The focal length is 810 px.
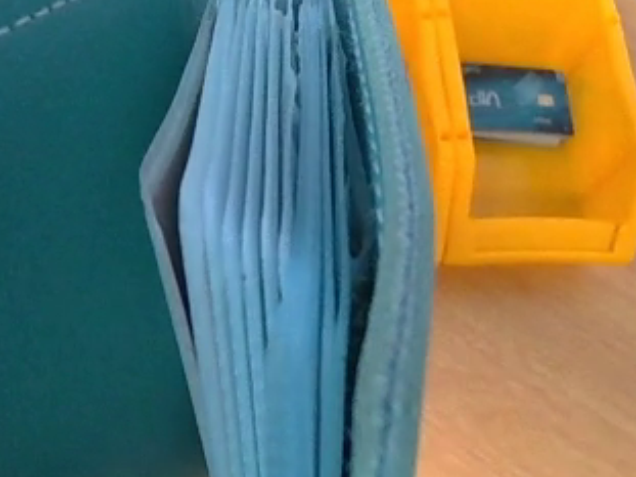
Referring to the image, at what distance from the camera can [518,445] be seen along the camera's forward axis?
0.464 metres

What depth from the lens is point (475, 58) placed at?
0.556m

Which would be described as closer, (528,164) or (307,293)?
(307,293)

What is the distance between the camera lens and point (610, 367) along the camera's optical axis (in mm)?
493

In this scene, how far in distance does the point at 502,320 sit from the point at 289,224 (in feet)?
1.506

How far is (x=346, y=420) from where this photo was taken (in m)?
0.062

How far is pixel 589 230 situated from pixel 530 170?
0.253 feet

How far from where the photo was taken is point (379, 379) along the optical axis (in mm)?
60

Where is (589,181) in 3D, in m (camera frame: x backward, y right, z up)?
(-0.528, 0.176, 0.037)

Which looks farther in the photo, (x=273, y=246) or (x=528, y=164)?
(x=528, y=164)

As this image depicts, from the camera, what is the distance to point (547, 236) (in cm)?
48.1

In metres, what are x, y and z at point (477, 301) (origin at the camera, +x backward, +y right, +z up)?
(-0.502, 0.099, -0.040)

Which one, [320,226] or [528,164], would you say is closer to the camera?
[320,226]

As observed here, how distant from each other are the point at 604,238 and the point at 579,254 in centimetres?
1.8

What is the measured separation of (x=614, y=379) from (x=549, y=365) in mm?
41

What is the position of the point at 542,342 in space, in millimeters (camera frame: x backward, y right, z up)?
(-495, 138, -64)

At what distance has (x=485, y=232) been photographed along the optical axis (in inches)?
18.63

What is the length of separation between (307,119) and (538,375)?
44.9cm

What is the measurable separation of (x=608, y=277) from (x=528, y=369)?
3.44 inches

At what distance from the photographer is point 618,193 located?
0.492 m

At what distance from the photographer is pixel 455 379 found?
47.8 centimetres
